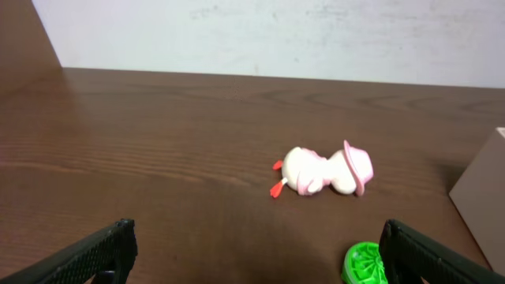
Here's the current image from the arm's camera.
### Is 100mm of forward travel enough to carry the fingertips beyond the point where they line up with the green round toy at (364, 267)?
yes

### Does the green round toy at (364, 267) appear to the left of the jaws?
no

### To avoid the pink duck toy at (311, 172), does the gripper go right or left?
left

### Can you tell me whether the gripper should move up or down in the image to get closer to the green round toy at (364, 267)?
down

